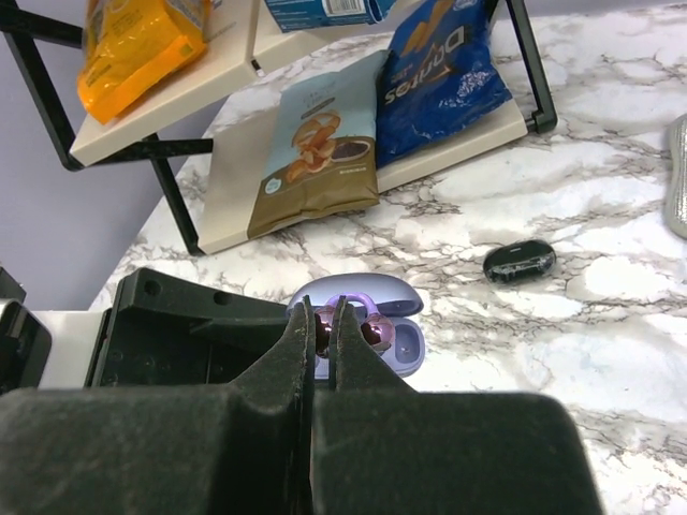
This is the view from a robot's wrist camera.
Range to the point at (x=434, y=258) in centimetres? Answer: Roughly 46.9 centimeters.
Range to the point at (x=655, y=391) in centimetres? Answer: Somewhere near 32.7 centimeters.
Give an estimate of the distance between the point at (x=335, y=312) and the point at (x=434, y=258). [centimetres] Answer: About 34.7 centimeters, straight-line.
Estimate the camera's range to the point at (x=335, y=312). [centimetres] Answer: Estimated at 13.7 centimeters.
